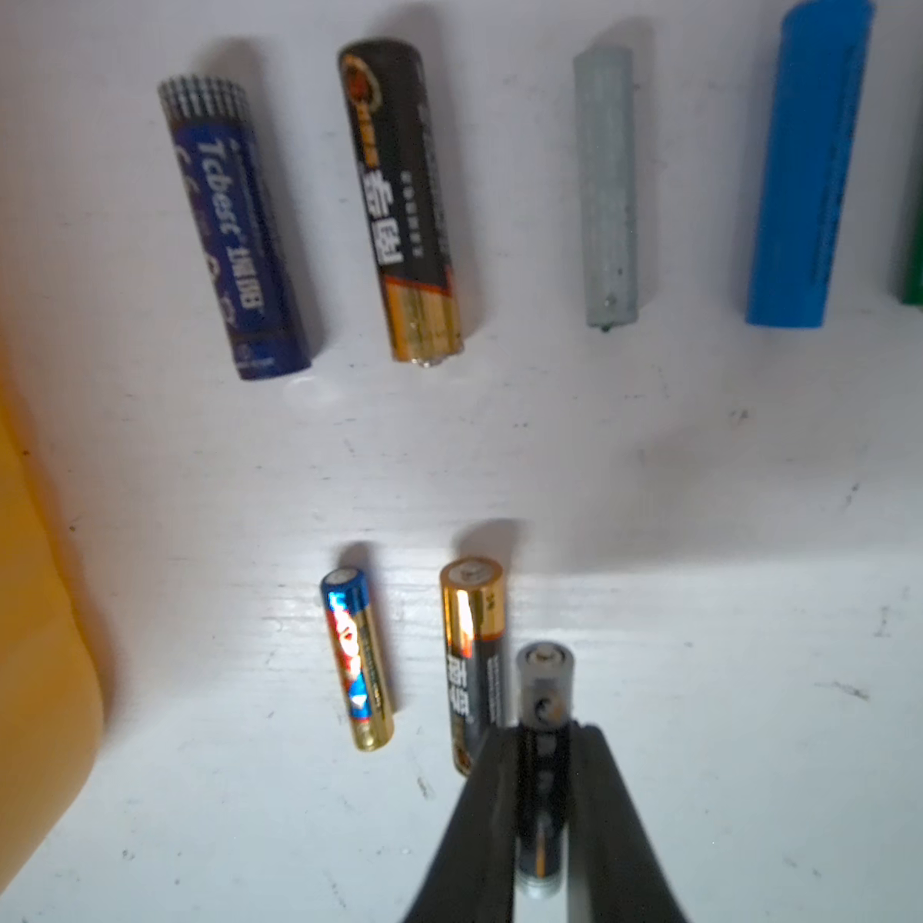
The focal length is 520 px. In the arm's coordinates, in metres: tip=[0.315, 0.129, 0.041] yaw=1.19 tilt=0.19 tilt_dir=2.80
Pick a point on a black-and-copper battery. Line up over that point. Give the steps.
Black-and-copper battery: at (384, 84)
Spot straight below the gripper: (537, 753)
Error right in the image ≈ -0.025 m
Error up in the image ≈ 0.106 m
Image right, in the arm's axes = (cos(yaw), sin(yaw)) = (cos(1.19), sin(1.19)) = (0.372, 0.928)
Image up, in the arm's axes = (-sin(yaw), cos(yaw)) = (-0.928, 0.372)
Move = error right · image right + error up · image up = -0.025 · (0.372, 0.928) + 0.106 · (-0.928, 0.372) = (-0.108, 0.016) m
Goal = tip + move = (0.315, 0.129) + (-0.108, 0.016) = (0.207, 0.145) m
Distance to move = √((-0.108)² + 0.016²) = 0.109 m
Lined up before moving (within 0.02 m)? 0.109 ≥ 0.02, so no
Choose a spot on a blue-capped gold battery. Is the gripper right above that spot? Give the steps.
Blue-capped gold battery: at (343, 588)
Spot straight below the gripper: (537, 753)
Error right in the image ≈ -0.043 m
Error up in the image ≈ 0.018 m
Image right, in the arm's axes = (cos(yaw), sin(yaw)) = (cos(1.19), sin(1.19)) = (0.372, 0.928)
Image up, in the arm's axes = (-sin(yaw), cos(yaw)) = (-0.928, 0.372)
Move = error right · image right + error up · image up = -0.043 · (0.372, 0.928) + 0.018 · (-0.928, 0.372) = (-0.033, -0.033) m
Goal = tip + move = (0.315, 0.129) + (-0.033, -0.033) = (0.282, 0.096) m
Distance to move = √((-0.033)² + (-0.033)²) = 0.047 m
Lined up (within 0.02 m)? 0.047 ≥ 0.02, so no
